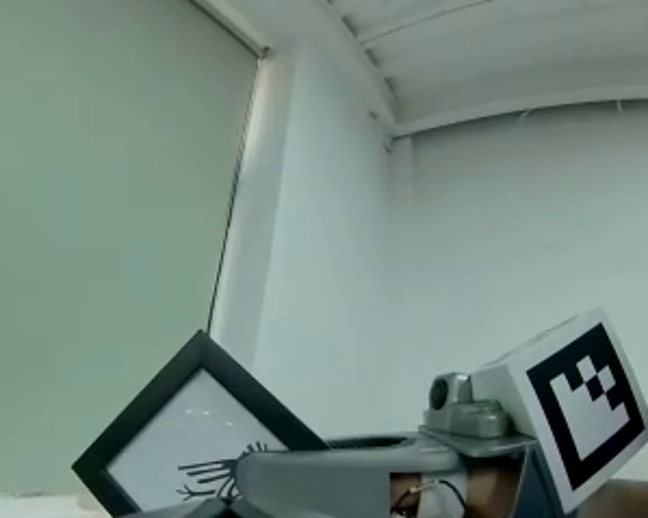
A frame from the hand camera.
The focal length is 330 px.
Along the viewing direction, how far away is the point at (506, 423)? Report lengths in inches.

The point at (506, 423) sits about 5.4 inches away.

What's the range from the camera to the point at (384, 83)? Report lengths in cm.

220.1 centimetres.

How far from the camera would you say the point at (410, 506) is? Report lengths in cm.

I'd say 11.9 centimetres.

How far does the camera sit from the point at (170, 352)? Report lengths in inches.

It's roughly 38.6 inches from the lens.

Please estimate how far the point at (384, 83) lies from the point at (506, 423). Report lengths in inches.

My estimate is 95.5 inches.

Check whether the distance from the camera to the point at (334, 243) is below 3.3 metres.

yes

